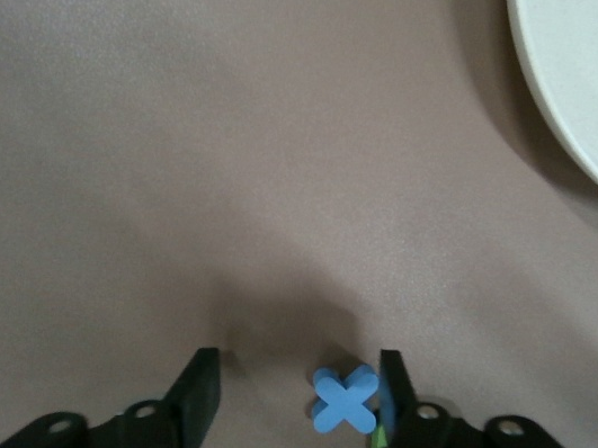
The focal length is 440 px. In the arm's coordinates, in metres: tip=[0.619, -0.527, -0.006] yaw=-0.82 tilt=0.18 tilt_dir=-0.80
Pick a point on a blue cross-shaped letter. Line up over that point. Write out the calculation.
Blue cross-shaped letter: pixel (346, 401)
Where the gripper would land: (297, 384)
Error right in the image ≈ 0.017 m
Error up in the image ≈ -0.005 m
Image right, in the arm's axes = (cos(yaw), sin(yaw)) = (cos(-0.82), sin(-0.82)) = (0.682, -0.731)
Image up, in the arm's axes = (-sin(yaw), cos(yaw)) = (0.731, 0.682)
Move = error right × image right + error up × image up = 0.017 × (0.682, -0.731) + (-0.005) × (0.731, 0.682) = (0.008, -0.016) m
Goal = tip + move = (0.619, -0.527) + (0.008, -0.016) = (0.627, -0.543) m
Length of the move = √(0.008² + (-0.016)²) = 0.018 m
Lined up before moving (within 0.02 m)? 0.018 < 0.02, so yes
